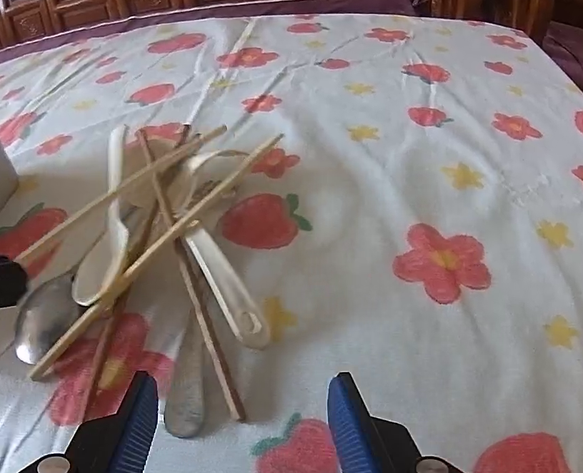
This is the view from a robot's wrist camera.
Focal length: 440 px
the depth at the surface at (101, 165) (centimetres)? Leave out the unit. 32.6
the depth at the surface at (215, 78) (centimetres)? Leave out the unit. 42.8
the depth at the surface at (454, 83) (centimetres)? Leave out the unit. 39.7
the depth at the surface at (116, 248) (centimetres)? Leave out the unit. 23.4
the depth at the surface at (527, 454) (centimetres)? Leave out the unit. 15.0
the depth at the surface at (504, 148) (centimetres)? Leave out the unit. 31.0
